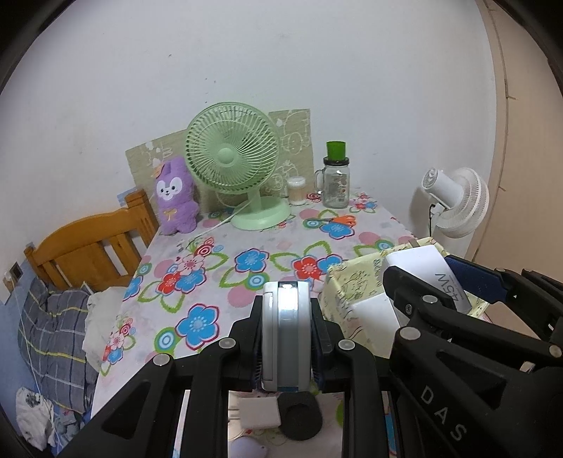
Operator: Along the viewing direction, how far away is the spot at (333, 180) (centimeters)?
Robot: 55.7
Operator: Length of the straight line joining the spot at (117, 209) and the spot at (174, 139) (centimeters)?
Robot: 33.4
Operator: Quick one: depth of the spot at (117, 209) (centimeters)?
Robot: 60.0
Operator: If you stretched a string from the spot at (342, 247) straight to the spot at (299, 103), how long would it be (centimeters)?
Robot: 44.1
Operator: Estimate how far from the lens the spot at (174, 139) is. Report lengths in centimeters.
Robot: 53.2
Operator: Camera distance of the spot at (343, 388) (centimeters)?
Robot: 6.1
